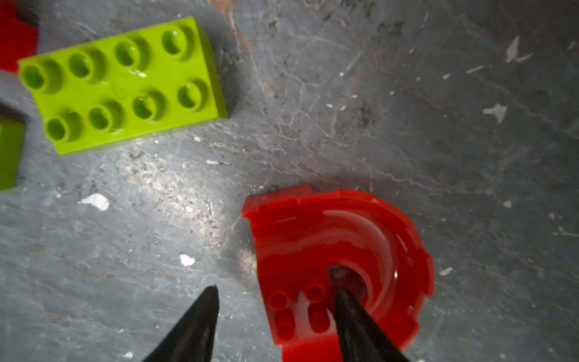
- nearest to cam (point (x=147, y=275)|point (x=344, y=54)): point (x=344, y=54)
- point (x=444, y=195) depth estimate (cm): 10.4
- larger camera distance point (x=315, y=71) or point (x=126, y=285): point (x=126, y=285)
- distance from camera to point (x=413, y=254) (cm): 9.4
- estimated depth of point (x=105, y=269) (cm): 10.9
